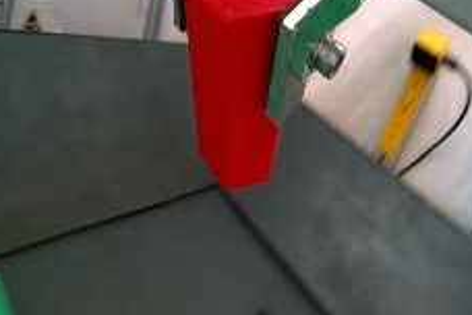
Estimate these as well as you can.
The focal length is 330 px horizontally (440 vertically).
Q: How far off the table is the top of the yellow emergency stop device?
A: It reaches 31.7 centimeters.
